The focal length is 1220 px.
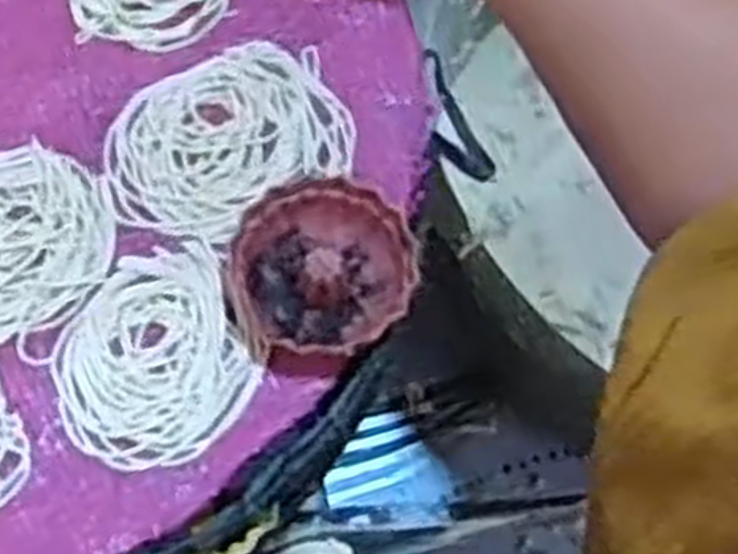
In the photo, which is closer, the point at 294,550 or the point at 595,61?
the point at 595,61

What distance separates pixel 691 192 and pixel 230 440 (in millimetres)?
178

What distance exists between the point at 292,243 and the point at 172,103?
71mm

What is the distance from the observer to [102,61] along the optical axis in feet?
1.471

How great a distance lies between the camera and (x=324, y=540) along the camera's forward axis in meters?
0.624

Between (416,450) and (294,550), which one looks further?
(416,450)

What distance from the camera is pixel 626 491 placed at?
0.405 m

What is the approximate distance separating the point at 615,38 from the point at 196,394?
183mm

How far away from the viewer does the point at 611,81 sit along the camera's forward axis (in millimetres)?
425

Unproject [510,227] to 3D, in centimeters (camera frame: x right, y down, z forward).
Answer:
(8.1, -2.9, 72.4)

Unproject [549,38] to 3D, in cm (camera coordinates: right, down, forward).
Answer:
(6.2, -8.2, 43.0)

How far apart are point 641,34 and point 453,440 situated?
35.2 cm

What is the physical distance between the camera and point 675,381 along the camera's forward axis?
1.269 feet

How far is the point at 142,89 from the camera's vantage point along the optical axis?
443 millimetres

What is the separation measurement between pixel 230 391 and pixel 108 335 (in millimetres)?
46

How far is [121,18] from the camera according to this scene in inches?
17.86

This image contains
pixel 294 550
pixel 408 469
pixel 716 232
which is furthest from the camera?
pixel 408 469

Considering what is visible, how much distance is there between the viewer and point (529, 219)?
2.357 feet

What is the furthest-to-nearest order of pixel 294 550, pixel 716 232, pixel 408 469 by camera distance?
pixel 408 469, pixel 294 550, pixel 716 232

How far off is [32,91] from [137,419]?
0.440 ft

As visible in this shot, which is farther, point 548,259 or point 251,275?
point 548,259

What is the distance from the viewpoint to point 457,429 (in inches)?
28.38

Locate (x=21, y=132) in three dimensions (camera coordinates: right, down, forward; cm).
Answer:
(-12.7, -5.3, 43.5)
